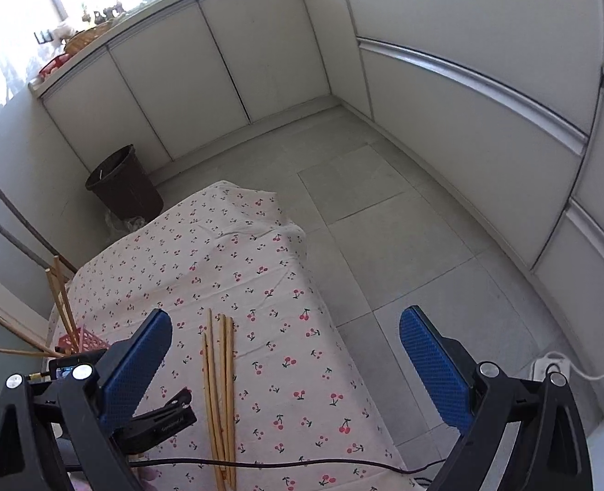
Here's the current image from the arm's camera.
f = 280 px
Camera distance of the dark bin at <123, 184>? 0.897 metres
the holder at <81, 341> further than 0.2 metres from cam
Return a boolean. true
What's the distance from my viewpoint to pixel <145, 143>? 1.064 metres
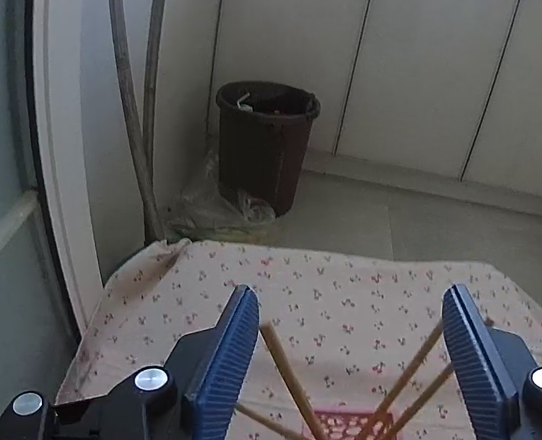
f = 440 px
Camera distance of the cherry-print cloth at <353, 290>? 0.560 metres
pixel <396, 300> further than 0.7 metres from cam
Return a boolean. false
What's the distance from my viewpoint to pixel <326, 187>? 1.308 metres
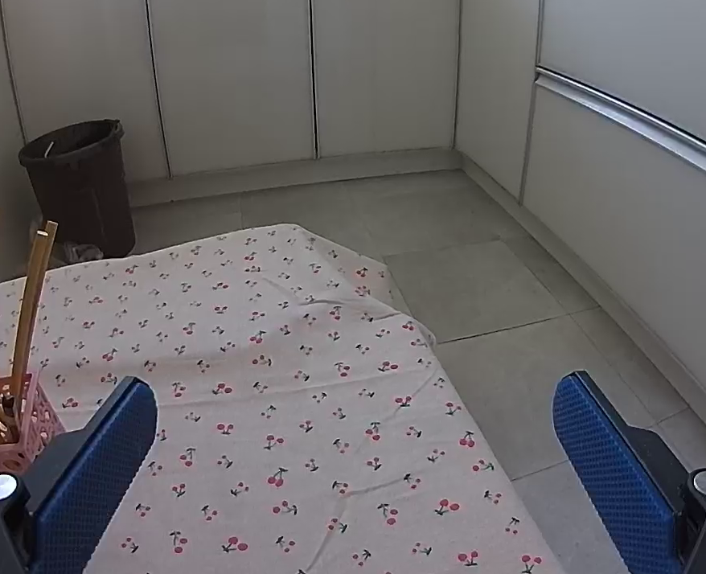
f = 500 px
Camera distance of pixel <209, 192>? 1.297 metres
the bare cloth at <324, 437> further than 0.23 metres from cam
Return a boolean. true
What's the distance from my viewpoint to pixel <325, 24>? 1.096 metres
